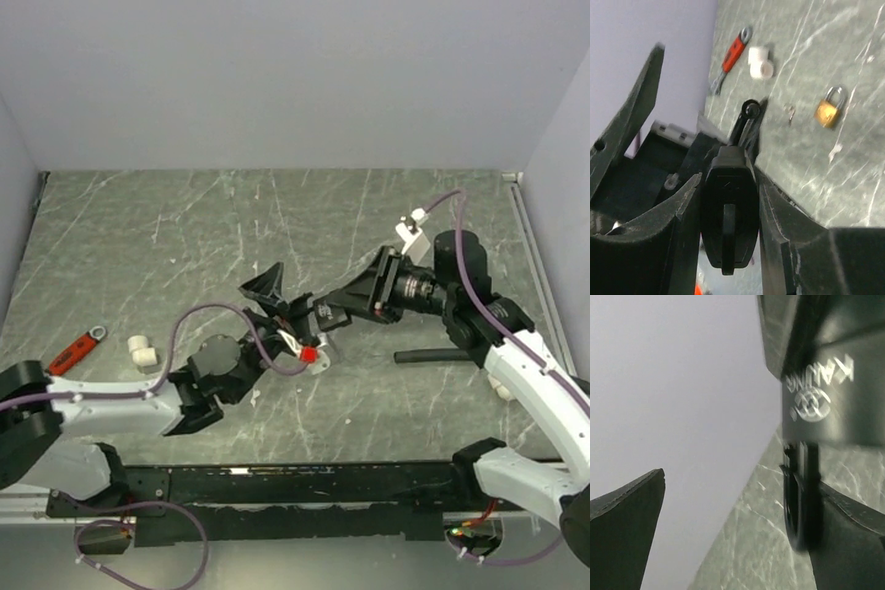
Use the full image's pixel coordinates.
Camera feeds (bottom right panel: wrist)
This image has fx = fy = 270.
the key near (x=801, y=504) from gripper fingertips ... 2 inches
